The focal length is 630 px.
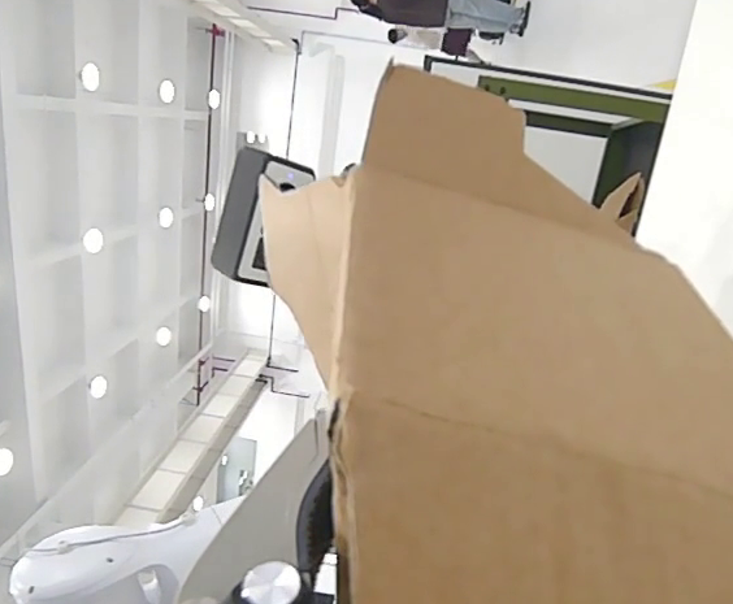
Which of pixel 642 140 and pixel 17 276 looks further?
pixel 17 276

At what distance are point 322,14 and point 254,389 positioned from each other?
13.286ft

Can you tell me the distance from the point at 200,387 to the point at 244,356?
628 millimetres

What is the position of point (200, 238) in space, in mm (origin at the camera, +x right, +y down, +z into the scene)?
(-1983, -734, 7534)

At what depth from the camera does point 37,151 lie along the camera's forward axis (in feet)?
16.959

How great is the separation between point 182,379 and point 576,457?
7357mm

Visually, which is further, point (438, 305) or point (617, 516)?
point (438, 305)

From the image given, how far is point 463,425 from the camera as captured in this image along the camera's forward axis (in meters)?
0.077

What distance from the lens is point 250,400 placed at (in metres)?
6.885

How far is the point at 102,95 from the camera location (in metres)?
5.952

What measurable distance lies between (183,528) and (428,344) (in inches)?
22.75

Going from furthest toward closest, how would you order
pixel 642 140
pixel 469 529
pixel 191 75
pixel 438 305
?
pixel 191 75
pixel 642 140
pixel 438 305
pixel 469 529

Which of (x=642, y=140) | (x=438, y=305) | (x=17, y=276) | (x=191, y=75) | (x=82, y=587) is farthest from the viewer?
(x=191, y=75)

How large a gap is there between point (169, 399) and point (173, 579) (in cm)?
661.8

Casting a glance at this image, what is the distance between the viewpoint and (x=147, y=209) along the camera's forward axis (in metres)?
6.584

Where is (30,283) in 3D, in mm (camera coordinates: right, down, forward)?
(-2759, -151, 5114)

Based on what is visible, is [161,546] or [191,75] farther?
[191,75]

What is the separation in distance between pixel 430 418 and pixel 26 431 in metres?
5.708

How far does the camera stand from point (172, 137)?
705.1 cm

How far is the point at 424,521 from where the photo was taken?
6.8cm

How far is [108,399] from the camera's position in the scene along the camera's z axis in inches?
240.30

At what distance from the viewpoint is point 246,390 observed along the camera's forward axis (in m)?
6.974

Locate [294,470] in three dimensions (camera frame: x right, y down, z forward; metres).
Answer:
(-0.013, 0.030, 0.107)
